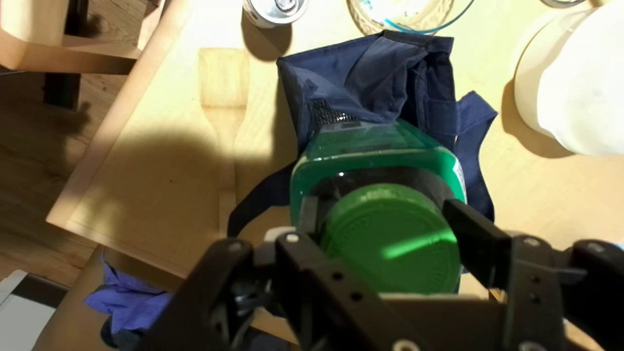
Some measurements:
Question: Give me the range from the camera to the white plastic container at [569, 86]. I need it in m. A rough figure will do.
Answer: Roughly 0.47 metres.

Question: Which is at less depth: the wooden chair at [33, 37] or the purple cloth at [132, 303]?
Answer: The wooden chair.

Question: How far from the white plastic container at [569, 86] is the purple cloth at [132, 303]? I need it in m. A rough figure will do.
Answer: Roughly 0.87 metres.

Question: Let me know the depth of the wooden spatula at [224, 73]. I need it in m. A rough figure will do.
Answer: Roughly 0.45 metres.

